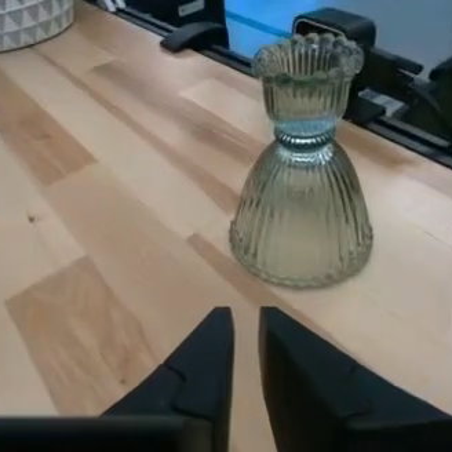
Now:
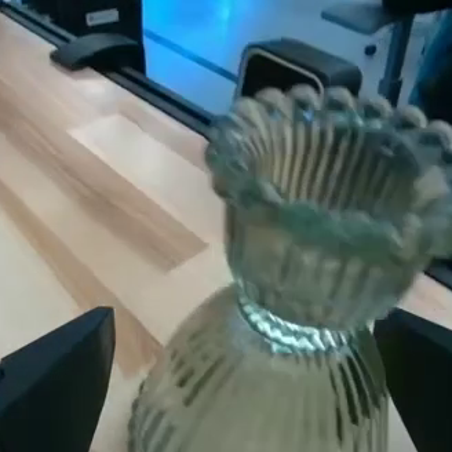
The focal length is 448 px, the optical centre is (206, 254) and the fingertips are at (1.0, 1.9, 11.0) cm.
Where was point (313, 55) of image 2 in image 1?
[339, 17]
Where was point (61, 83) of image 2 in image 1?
[170, 62]
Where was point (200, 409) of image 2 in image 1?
[266, 202]
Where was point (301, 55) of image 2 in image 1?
[331, 18]
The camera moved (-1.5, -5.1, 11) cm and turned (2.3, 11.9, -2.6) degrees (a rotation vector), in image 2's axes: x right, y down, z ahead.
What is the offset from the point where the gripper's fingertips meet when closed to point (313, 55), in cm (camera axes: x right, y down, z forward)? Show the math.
Same point in image 1: (339, 17)
Lens distortion: small
Without the rotation = (339, 17) rotated by (-2.3, -11.9, 2.6) degrees = (250, 52)
Disparity in x = 250 - 313 = -63 px
Pixels from centre = 250 - 206 = 44 px
Depth = (focal length × move right - pixels from centre × move ahead) / disparity = (448 × (-1.5) - 44 × 11) / (-63) = (-672 - 484) / (-63) = -1156 / (-63) = 18.3 cm
Right of the camera = (x - centre x) × depth / focal length = (313 - 206) × 18.3 / 448 = 4.4 cm
Down from the camera = (y - centre y) × depth / focal length = (55 - 254) × 18.3 / 448 = -8.1 cm
From the fingertips = (right, down, depth) - fingertips = (4.4, -8.1, 18.3) - (1.0, 1.9, 11.0) = (3.4, -10.0, 7.3) cm
Would closing now pinch that exact spot? no
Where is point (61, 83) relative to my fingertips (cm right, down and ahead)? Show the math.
Same point in image 1: (170, 62)
Lens distortion: small
Without the rotation = (170, 62) rotated by (-2.3, -11.9, 2.6) degrees = (84, 73)
Disparity in x = 84 - 61 = 23 px
Pixels from centre = 84 - 206 = -122 px
Depth = (focal length × move right - pixels from centre × move ahead) / disparity = (448 × (-1.5) - (-122) × 11) / 23 = (-672 - (-1342)) / 23 = 670 / 23 = 29.1 cm
Right of the camera = (x - centre x) × depth / focal length = (61 - 206) × 29.1 / 448 = -9.4 cm
Down from the camera = (y - centre y) × depth / focal length = (83 - 254) × 29.1 / 448 = -11.1 cm
From the fingertips = (right, down, depth) - fingertips = (-9.4, -11.1, 29.1) - (1.0, 1.9, 11.0) = (-10.4, -13.0, 18.1) cm
Would closing now pinch that exact spot? no
